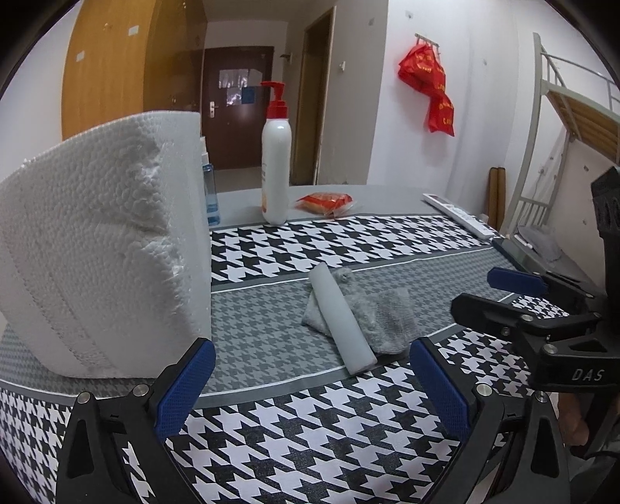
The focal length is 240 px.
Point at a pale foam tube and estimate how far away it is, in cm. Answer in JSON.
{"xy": [358, 358], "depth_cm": 15.8}
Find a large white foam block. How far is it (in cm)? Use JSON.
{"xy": [106, 249], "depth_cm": 7.4}
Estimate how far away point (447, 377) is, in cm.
7.2
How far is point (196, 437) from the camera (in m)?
0.110
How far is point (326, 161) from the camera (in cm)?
185.4
